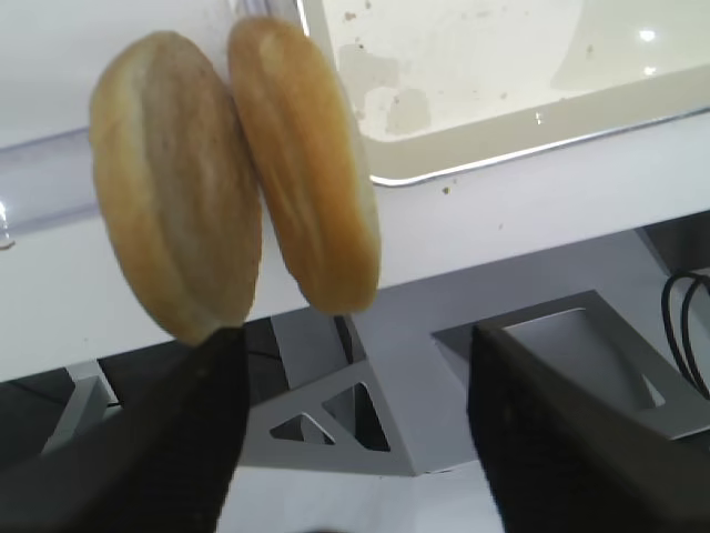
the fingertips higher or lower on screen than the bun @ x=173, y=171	lower
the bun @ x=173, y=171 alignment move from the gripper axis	4.8cm to the left, 3.5cm up
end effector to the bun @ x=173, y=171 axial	3.6cm
